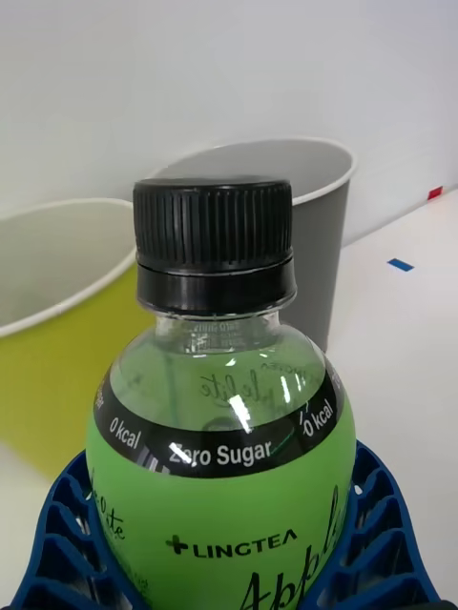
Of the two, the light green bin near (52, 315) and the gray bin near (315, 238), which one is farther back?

The gray bin

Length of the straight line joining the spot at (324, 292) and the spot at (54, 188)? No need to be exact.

About 288 mm

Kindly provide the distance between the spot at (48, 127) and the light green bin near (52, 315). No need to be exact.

About 222 mm

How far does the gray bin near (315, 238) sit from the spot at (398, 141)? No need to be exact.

About 420 mm

